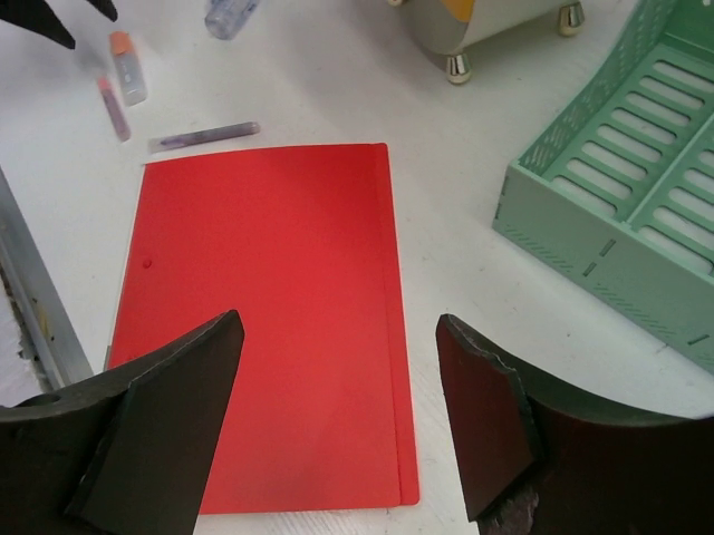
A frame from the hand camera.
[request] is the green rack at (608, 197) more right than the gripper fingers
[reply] yes
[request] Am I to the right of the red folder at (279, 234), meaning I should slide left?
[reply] yes
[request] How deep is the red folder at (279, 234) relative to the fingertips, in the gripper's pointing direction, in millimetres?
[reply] 192 mm
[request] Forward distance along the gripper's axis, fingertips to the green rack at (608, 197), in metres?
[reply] 0.198 m
